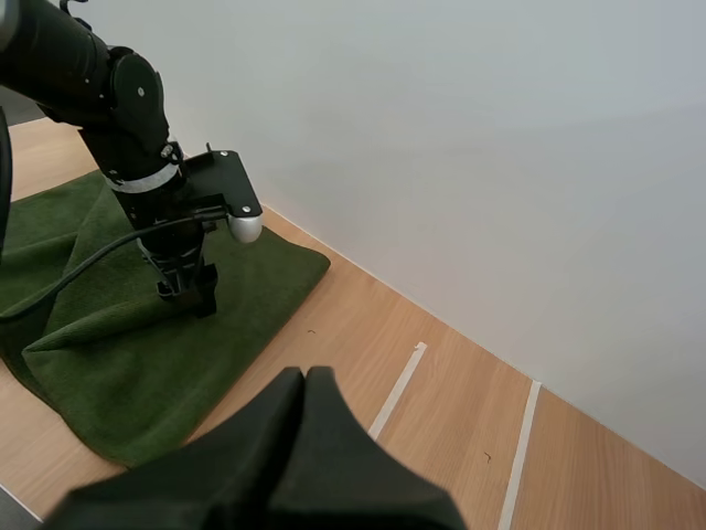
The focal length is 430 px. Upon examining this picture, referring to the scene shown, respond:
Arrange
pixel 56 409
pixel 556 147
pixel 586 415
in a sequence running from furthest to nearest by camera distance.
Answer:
pixel 586 415, pixel 556 147, pixel 56 409

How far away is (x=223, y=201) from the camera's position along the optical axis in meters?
0.384

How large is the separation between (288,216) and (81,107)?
1.288ft

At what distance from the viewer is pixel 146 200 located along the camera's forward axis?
353 millimetres

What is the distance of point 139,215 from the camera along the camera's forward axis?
0.364 metres

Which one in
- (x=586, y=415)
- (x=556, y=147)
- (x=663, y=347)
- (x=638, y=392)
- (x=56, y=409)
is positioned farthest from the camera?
(x=586, y=415)

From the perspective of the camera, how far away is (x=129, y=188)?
343 mm

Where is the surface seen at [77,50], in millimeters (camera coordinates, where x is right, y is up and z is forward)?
(-173, 135, 261)

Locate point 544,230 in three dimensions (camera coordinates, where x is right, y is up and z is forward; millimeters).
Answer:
(212, 44, 483)

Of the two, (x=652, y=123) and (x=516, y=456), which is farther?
(x=516, y=456)

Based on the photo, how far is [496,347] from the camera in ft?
1.980

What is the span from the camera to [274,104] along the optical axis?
1.860 ft

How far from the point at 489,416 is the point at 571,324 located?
15.5 centimetres

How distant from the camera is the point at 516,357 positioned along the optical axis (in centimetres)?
59.6

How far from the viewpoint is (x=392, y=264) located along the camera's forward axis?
61.6cm

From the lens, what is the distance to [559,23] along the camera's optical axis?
1.237 feet

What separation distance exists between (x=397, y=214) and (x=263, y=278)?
0.197 meters

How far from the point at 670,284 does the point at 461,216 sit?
0.232m

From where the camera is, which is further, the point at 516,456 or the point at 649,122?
the point at 516,456

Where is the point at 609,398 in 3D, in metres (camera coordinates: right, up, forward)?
(0.332, -0.170, 0.557)

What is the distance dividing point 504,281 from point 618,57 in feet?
0.875

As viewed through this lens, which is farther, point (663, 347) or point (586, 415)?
point (586, 415)

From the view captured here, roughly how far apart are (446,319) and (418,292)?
5.7 centimetres
